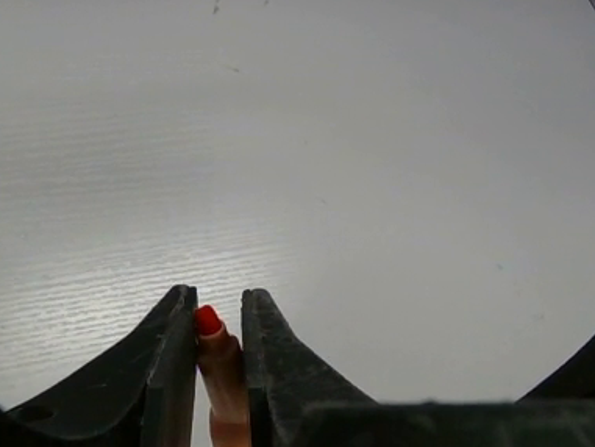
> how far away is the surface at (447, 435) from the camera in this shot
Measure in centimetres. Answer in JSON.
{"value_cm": 3.4}
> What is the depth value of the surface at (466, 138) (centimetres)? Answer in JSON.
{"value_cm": 48.1}
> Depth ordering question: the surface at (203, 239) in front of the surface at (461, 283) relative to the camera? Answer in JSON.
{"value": true}
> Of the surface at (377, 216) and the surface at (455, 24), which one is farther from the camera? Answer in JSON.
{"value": "surface at (455, 24)"}
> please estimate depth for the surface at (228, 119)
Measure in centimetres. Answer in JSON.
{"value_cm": 38.5}
